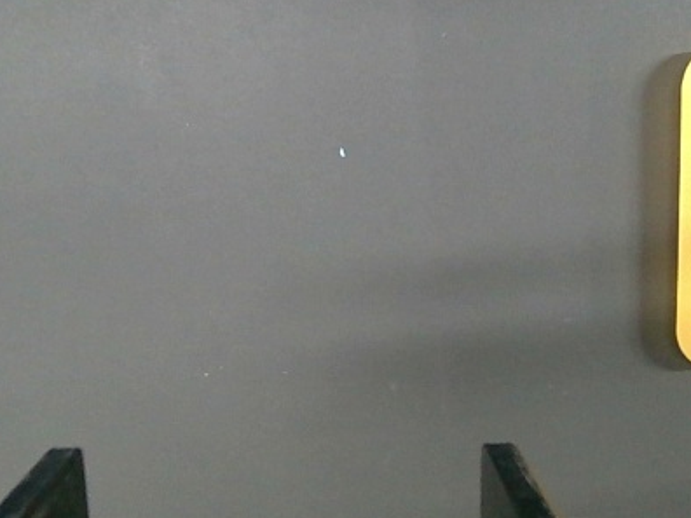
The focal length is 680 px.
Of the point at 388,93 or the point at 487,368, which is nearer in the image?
the point at 388,93

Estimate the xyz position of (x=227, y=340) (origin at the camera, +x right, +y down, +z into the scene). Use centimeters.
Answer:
(-9.8, 6.8, 56.2)

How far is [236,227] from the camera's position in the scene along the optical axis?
544mm

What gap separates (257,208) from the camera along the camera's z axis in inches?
21.33

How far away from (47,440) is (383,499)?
0.292 meters

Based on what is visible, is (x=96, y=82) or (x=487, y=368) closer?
(x=96, y=82)

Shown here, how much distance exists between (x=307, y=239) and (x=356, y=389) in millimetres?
134

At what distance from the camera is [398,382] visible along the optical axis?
1.877ft

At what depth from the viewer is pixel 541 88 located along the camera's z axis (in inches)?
20.81

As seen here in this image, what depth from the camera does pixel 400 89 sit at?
1.727 feet

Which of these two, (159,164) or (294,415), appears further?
(294,415)

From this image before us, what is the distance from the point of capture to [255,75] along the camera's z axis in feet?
1.712

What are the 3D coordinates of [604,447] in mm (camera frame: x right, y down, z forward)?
(221, 161, 587)

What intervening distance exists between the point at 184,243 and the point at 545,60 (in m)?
0.321

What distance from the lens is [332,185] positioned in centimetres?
54.0

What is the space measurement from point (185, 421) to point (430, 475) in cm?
21.4

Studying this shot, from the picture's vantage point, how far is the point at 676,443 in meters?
0.588

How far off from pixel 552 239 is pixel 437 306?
0.107 meters

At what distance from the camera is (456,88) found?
52.7 centimetres

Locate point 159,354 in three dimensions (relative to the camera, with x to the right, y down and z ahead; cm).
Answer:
(-15.5, 8.0, 56.3)

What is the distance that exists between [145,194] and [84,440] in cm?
22.0
